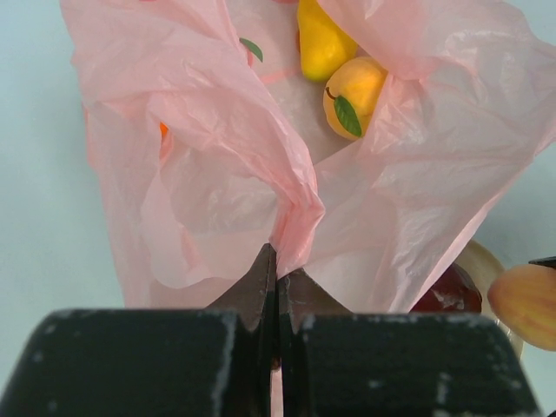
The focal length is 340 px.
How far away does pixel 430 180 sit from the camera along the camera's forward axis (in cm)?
27.0

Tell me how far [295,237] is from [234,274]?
0.23m

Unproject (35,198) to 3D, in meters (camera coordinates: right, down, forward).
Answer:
(-0.240, -0.008, 0.323)

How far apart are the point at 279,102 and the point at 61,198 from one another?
0.24 meters

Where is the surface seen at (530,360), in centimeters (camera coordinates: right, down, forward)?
(27.1, 16.7, 35.9)

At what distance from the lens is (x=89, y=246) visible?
0.32 m

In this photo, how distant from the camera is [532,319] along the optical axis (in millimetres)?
275

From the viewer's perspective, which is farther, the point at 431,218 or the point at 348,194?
the point at 348,194

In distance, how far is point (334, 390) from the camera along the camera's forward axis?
0.093 ft

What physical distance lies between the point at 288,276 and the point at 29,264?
0.33 metres

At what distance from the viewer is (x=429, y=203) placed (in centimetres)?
26.3

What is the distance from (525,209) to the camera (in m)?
0.38

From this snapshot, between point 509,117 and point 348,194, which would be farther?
point 348,194

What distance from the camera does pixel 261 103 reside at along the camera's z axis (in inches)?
5.19

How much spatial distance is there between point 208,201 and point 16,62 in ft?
0.78

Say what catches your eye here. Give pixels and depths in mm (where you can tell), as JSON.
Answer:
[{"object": "orange fruit", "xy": [355, 91], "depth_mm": 305}, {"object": "yellow fruit", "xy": [321, 39], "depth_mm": 334}, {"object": "bag", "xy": [218, 156]}]

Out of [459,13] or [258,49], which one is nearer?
[459,13]

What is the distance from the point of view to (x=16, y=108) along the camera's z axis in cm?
33.1
